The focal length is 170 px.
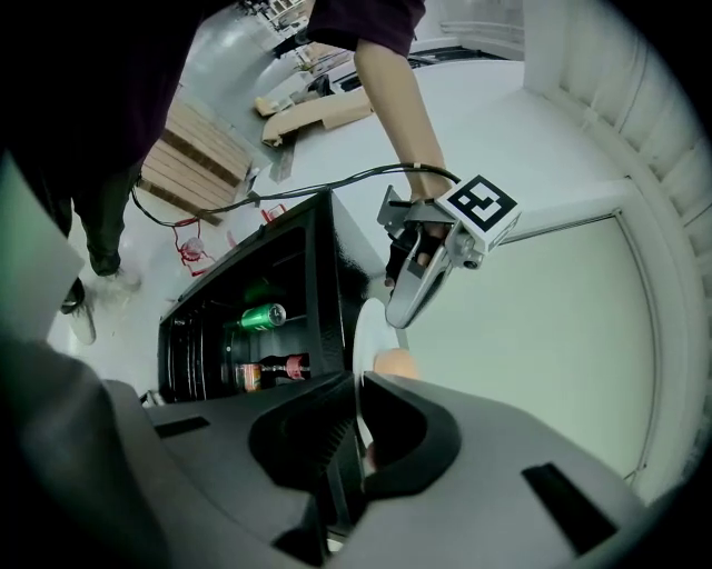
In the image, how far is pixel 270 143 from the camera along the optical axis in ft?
3.80

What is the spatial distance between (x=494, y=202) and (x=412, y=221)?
3.33 inches

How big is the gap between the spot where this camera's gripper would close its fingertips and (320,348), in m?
0.03

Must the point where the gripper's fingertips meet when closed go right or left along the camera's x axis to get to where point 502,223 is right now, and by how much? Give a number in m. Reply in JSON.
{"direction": "right", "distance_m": 0.134}

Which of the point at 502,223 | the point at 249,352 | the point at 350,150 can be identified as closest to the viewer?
the point at 502,223

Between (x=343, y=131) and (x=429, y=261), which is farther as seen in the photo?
(x=343, y=131)

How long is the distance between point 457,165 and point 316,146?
3.835 feet

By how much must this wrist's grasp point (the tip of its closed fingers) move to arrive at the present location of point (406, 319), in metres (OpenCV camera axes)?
(0.059, -0.017, 0.073)

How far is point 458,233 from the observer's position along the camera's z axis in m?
0.15

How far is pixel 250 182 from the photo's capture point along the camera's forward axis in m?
1.23

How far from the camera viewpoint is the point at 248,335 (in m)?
0.59

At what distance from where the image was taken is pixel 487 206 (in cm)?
12.4

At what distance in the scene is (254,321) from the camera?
0.37m

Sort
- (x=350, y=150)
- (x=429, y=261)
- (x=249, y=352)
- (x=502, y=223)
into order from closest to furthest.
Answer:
(x=502, y=223) < (x=429, y=261) < (x=249, y=352) < (x=350, y=150)

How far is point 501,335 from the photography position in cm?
56.1

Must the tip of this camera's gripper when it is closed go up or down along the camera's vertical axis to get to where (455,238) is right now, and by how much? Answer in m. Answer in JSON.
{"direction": "up", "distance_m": 0.101}

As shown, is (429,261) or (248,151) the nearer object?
(429,261)

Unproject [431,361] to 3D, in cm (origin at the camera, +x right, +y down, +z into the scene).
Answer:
(30.8, 32.3, 65.6)

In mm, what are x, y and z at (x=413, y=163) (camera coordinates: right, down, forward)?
(70, -159, 183)

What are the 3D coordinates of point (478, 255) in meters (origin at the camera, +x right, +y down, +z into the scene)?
(0.137, -0.036, 0.167)

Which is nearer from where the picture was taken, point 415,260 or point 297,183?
point 415,260

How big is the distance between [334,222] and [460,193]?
12.8cm

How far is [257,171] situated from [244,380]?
1.63 metres

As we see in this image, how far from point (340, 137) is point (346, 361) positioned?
1555mm

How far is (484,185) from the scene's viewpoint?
128mm

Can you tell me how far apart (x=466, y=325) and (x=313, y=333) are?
709 mm

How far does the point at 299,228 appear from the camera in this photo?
17.4 cm
